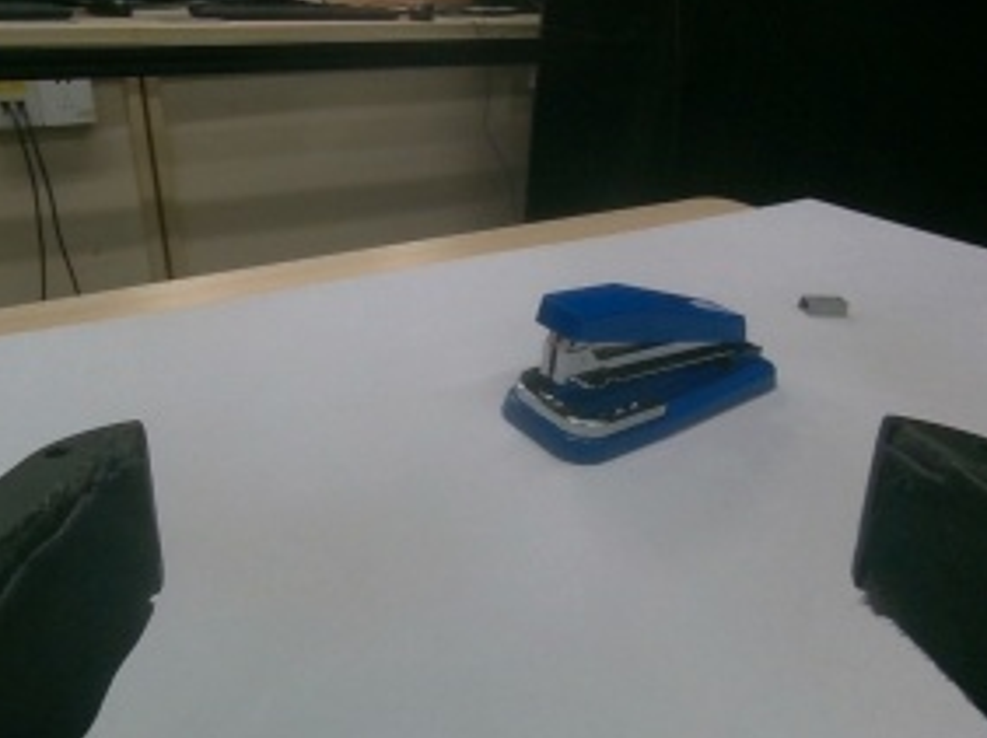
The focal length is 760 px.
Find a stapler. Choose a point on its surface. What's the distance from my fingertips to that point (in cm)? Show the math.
Where the fingertips would meet: at (495, 452), depth ≈ 11.4 cm
Stapler: at (649, 365), depth ≈ 32.8 cm
Forward = object depth - fingertip depth = 32.8 - 11.4 = 21.4 cm
Right of the fingertips ≈ 8.4 cm
Down from the fingertips ≈ -2.4 cm
Total distance = √(forward² + right² + down²) = √(21.4² + 8.4² + (-2.4)²) = 23.1 cm
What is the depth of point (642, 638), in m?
0.228
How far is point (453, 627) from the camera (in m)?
0.230
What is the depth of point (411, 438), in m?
0.319
